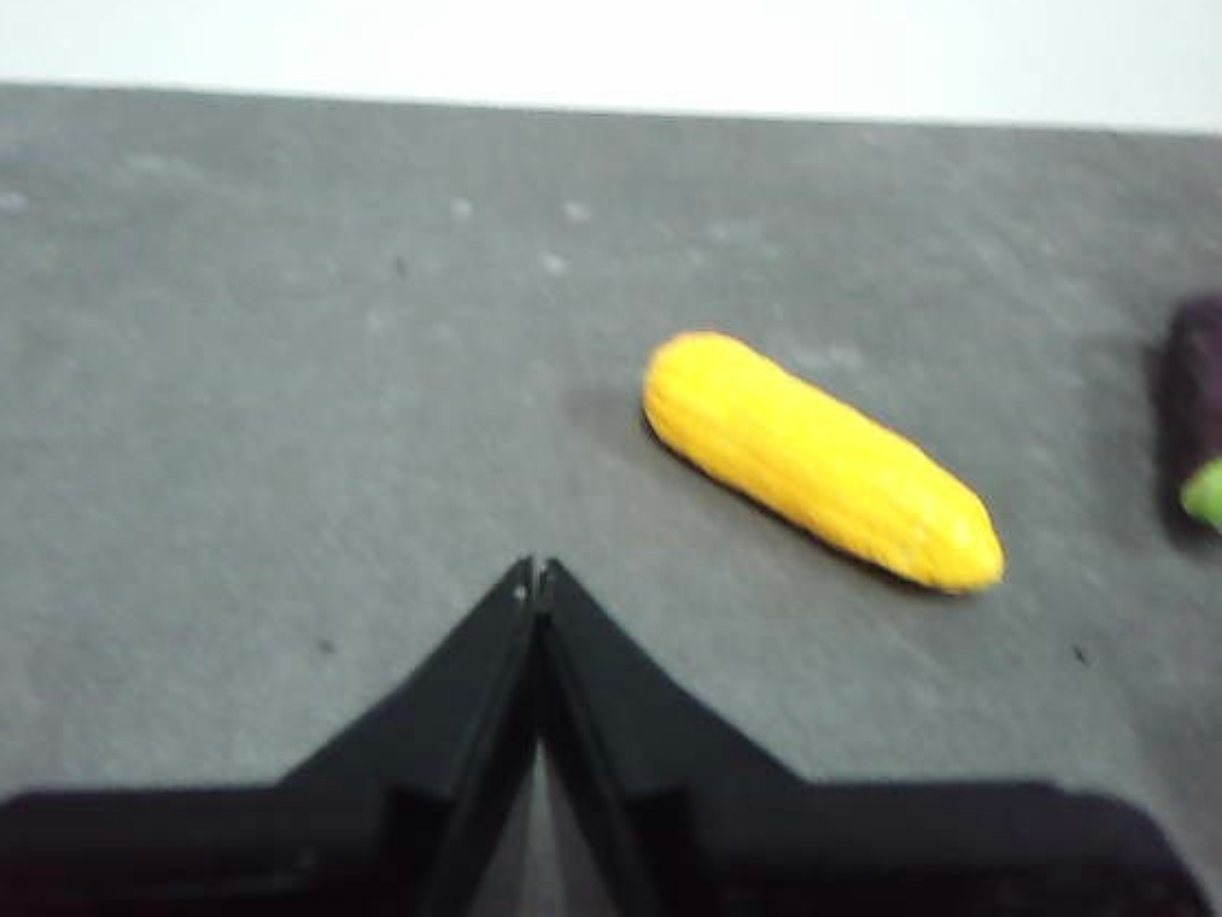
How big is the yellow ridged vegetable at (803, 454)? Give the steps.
Physical size ~ 13.4 cm
Edges: (650, 364), (1004, 572)
Apparent size = sqrt((1004 - 650)**2 + (572 - 364)**2) = 411 px
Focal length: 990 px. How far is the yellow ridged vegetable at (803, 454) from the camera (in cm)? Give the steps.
Depth = focal length * physical size / apparent size = 990 * 13.4 / 411 = 32.3 cm
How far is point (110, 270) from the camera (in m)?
0.47
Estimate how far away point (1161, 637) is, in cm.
30.1
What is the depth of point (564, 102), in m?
0.72
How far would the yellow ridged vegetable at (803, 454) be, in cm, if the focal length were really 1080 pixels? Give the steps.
Depth = focal length * physical size / apparent size = 1080 * 13.4 / 411 = 35.2 cm
